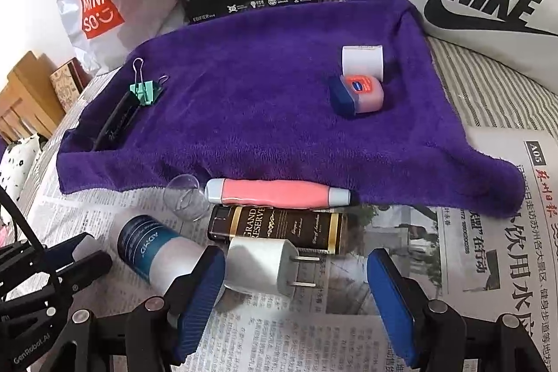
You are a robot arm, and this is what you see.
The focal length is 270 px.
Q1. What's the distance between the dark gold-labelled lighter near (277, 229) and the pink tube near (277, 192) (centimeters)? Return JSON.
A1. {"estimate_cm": 2.1}

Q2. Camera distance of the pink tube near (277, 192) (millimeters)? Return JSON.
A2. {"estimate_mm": 150}

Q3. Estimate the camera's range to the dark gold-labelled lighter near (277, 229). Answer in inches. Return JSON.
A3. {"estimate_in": 5.6}

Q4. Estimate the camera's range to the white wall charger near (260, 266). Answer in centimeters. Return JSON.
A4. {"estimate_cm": 11.8}

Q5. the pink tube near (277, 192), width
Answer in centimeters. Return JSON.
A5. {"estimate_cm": 1.6}

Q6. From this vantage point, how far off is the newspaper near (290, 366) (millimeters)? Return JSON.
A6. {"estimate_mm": 109}

